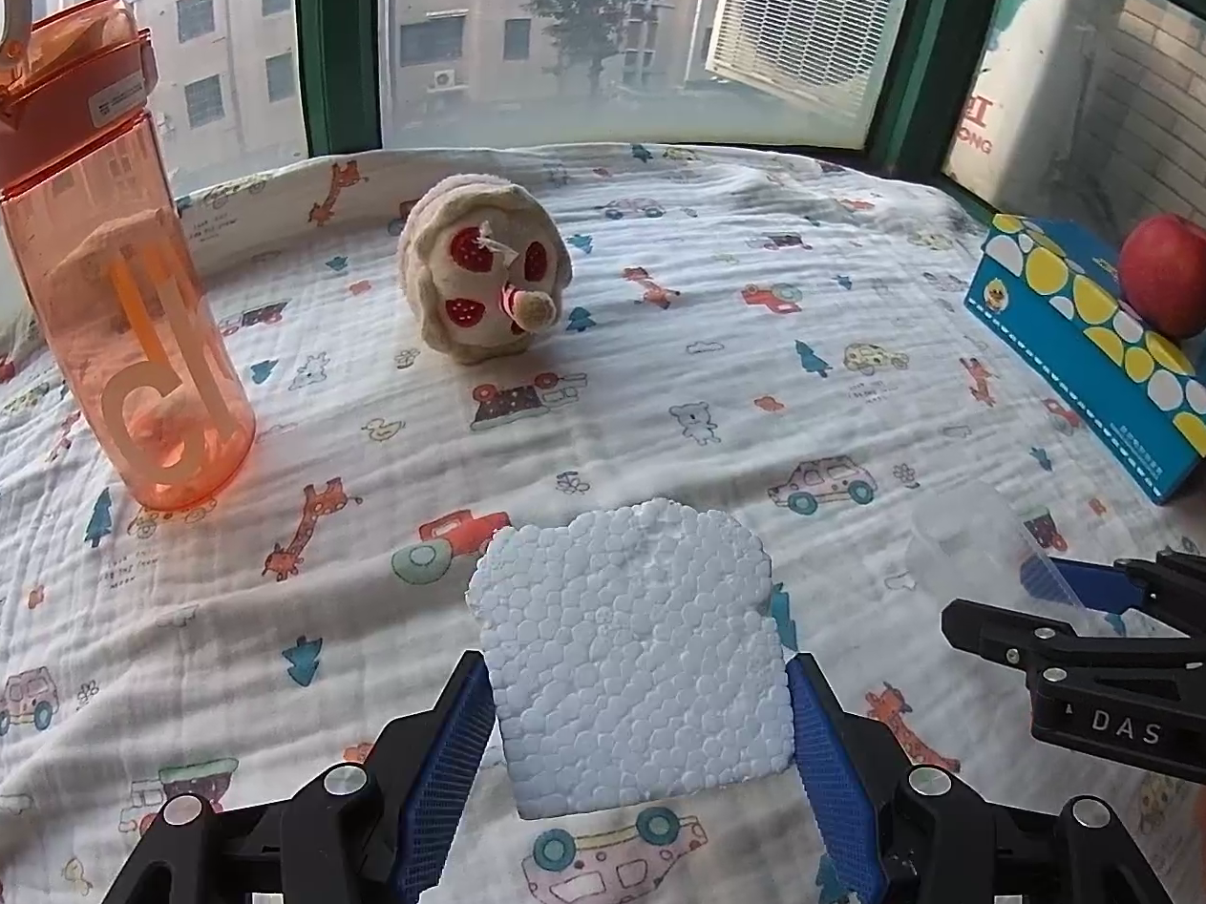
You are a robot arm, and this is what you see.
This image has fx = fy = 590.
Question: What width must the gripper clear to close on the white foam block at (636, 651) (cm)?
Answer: 5.7 cm

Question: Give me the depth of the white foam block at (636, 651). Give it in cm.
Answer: 11.1 cm

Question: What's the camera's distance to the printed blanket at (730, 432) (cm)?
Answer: 26.4 cm

